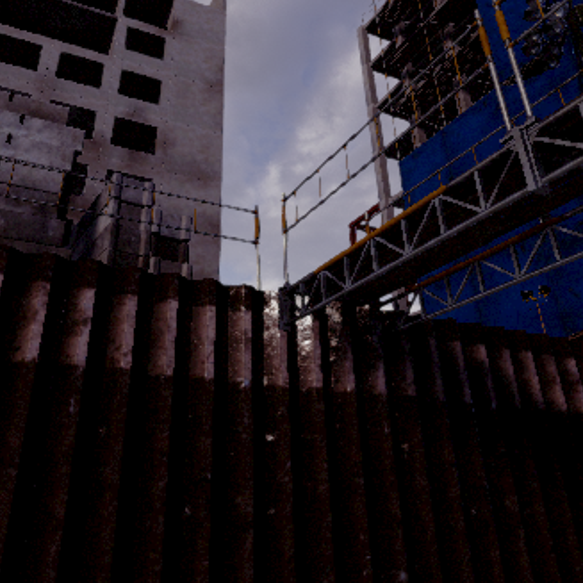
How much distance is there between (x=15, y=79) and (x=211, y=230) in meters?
15.1

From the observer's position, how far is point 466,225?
16.1 ft

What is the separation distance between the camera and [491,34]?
28615 millimetres

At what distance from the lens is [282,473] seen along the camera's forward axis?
7.07m

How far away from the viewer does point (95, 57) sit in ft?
115

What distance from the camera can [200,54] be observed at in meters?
39.5

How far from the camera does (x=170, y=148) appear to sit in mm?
35767

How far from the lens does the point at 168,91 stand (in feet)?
122

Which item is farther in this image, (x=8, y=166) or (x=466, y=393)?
(x=466, y=393)

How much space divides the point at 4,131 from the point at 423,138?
105 feet

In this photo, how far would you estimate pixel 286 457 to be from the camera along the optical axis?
7143mm

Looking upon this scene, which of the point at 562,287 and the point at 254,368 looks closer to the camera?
the point at 254,368

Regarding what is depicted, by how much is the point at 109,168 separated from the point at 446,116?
21454 mm

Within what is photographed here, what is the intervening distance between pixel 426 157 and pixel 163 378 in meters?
28.4

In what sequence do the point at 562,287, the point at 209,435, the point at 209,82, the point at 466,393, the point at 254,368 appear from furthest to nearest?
the point at 209,82 → the point at 562,287 → the point at 466,393 → the point at 254,368 → the point at 209,435

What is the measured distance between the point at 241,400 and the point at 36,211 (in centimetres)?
356

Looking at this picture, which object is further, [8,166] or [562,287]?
[562,287]

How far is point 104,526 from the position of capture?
596cm

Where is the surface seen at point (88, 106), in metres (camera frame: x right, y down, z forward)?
(-12.85, -11.74, 33.69)

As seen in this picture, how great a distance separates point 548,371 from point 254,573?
5902 millimetres

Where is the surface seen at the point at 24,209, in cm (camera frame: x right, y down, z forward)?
(-347, -108, 709)

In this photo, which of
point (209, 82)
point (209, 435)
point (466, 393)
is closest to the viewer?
point (209, 435)

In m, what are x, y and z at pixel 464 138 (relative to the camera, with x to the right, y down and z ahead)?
(9.01, -8.20, 29.67)
